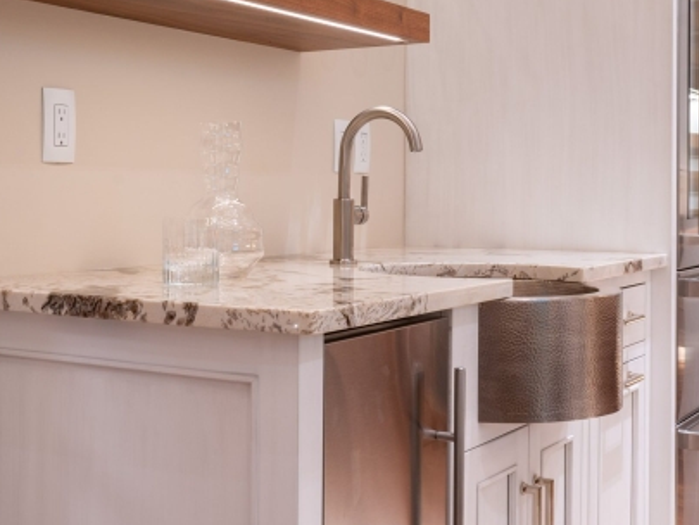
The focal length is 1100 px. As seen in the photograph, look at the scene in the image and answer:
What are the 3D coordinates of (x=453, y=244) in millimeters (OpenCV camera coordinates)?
(263, -46, 2818)

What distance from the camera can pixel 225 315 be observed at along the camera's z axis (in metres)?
1.27

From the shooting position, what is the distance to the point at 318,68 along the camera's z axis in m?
2.48

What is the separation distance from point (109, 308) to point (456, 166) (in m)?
1.59

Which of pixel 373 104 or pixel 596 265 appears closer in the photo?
pixel 596 265

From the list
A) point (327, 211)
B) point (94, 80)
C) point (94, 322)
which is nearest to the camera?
point (94, 322)

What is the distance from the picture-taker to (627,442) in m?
2.44

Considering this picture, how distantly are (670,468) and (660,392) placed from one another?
18cm

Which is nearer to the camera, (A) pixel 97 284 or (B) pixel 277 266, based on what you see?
(A) pixel 97 284

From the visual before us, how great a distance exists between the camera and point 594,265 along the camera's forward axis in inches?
84.8

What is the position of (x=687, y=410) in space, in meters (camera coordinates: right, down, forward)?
(0.80, 0.35, 2.65)

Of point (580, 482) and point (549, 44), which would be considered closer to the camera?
point (580, 482)

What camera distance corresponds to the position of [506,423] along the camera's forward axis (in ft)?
5.83

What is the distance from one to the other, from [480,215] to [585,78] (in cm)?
42

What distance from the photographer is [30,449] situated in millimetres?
1458

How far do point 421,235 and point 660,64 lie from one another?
2.34 ft

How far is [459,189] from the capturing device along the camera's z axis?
2801 millimetres

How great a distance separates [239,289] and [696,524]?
1690 millimetres

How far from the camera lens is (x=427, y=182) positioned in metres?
2.84

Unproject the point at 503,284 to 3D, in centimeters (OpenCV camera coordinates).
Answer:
(24, 3, 172)

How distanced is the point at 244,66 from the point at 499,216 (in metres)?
0.84

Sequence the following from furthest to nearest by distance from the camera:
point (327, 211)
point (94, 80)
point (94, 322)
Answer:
point (327, 211), point (94, 80), point (94, 322)

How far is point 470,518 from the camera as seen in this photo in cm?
168
